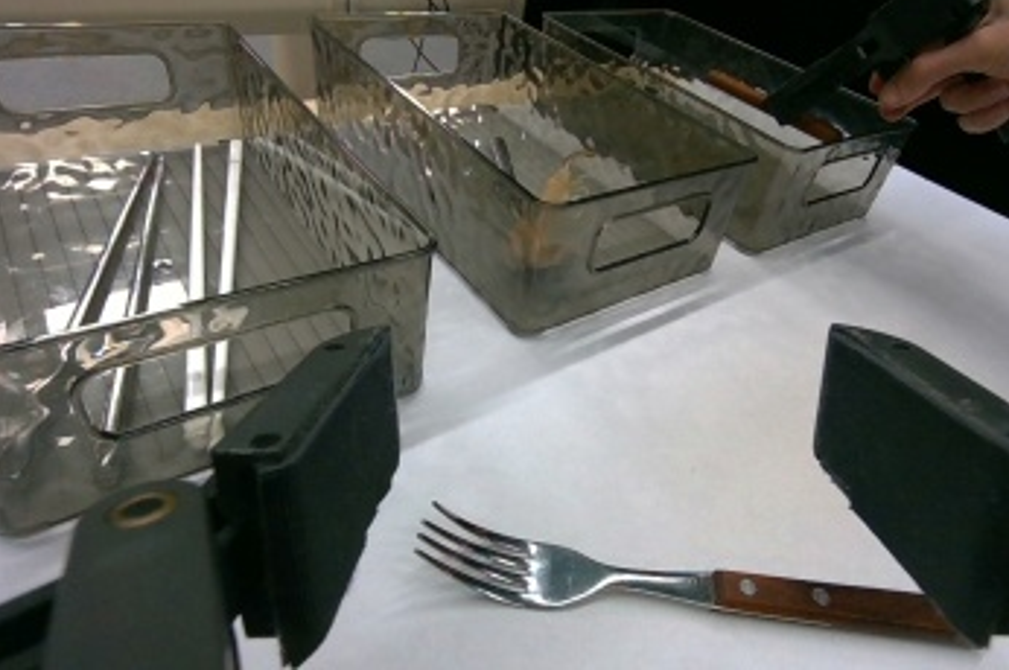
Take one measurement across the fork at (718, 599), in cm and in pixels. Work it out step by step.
Actual span ≈ 16.7 cm
Edges: (425, 544), (886, 631)
Apparent span = sqrt((886 - 425)^2 + (631 - 544)^2) = 469 px
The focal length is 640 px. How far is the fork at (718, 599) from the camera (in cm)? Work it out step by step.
Distance = focal length * actual span / apparent span = 640 * 16.7 / 469 = 22.8 cm
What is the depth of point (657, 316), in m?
0.35
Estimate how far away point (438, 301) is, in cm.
32.7
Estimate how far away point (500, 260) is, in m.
0.30
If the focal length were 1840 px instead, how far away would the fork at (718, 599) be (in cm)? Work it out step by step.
Distance = focal length * actual span / apparent span = 1840 * 16.7 / 469 = 65.5 cm
